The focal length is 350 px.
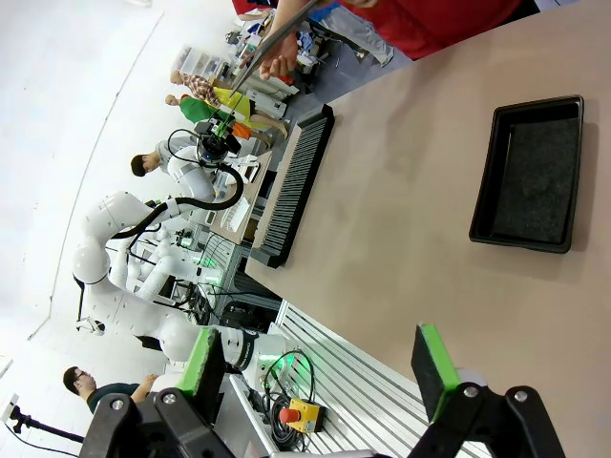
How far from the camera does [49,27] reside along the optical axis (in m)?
3.389

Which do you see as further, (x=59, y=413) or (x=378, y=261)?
(x=59, y=413)

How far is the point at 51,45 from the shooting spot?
3.483m

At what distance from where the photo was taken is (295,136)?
1197mm

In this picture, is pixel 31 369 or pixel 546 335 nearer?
pixel 546 335

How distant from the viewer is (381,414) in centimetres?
63.8

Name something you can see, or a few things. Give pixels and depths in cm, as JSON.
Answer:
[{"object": "black tray", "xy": [530, 176], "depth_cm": 34.8}, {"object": "table", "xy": [411, 267], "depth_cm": 51.2}]

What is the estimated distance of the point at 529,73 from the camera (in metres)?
0.389

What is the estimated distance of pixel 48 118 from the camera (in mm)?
3722

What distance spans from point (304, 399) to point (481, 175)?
29.46 inches

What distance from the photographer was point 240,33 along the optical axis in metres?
4.470

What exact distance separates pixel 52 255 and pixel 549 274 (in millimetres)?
5489

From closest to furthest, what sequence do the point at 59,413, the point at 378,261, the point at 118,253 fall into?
the point at 378,261 < the point at 118,253 < the point at 59,413

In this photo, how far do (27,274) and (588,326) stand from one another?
5789 millimetres

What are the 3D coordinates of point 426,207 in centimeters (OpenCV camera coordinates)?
(19.0, -4.6, 52.3)

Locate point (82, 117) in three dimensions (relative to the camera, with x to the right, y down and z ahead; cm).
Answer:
(-320.5, -170.0, 396.3)

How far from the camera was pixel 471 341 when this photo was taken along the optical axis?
1.228ft

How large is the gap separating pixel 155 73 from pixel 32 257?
327.6 cm
